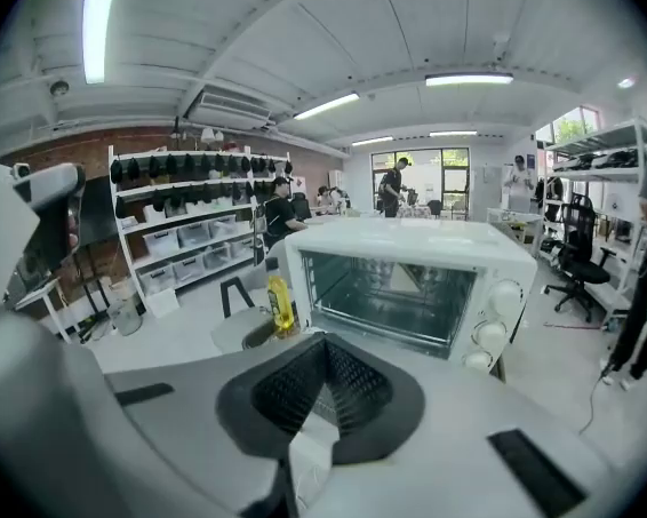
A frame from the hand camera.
Operator: Looking at this photo, what's the depth of point (463, 112) in m? Reply in plain English.
Robot: Point (463, 112) sits about 2.49 metres away.
Operator: Locate the oven and estimate the distance from the camera (m).
Robot: (415, 246), 0.24 metres
